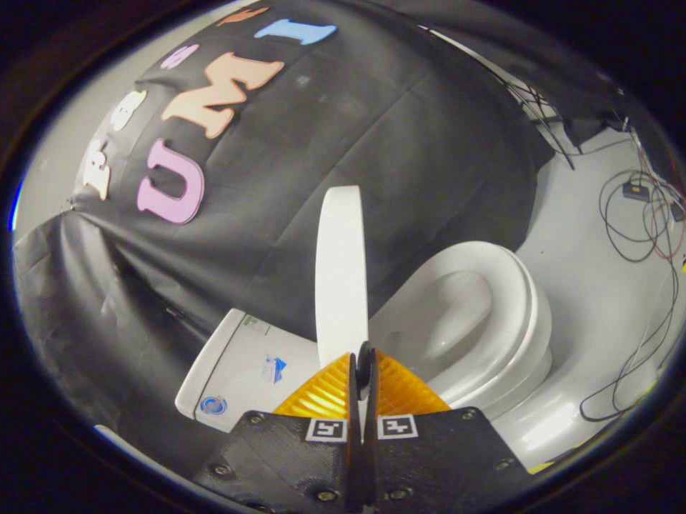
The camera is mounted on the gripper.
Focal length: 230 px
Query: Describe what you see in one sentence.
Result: Through a wide fisheye view, my gripper with orange fingers is in front of a white toilet with its lid raised, with a black sheet bearing colourful letters behind it and loose cables on the floor to the right.
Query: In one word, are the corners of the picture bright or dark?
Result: dark
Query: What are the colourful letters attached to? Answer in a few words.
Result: the black sheet
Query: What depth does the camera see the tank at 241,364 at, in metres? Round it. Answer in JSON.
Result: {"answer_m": 0.38}
